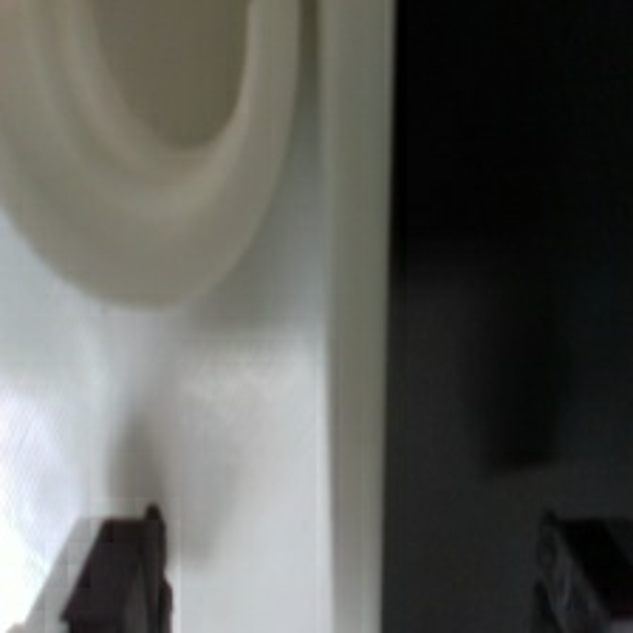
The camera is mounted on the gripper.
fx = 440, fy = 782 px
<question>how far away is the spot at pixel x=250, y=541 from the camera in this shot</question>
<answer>3.7 in</answer>
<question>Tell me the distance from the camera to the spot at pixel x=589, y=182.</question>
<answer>3.1 in</answer>
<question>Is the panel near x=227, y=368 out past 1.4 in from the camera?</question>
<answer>Yes</answer>
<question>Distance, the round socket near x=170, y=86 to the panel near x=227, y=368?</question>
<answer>1.2 in</answer>
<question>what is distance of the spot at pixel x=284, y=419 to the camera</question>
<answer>3.4 in</answer>
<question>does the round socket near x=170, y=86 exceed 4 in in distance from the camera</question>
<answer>No</answer>
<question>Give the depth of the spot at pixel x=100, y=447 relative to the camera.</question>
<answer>3.4 in</answer>
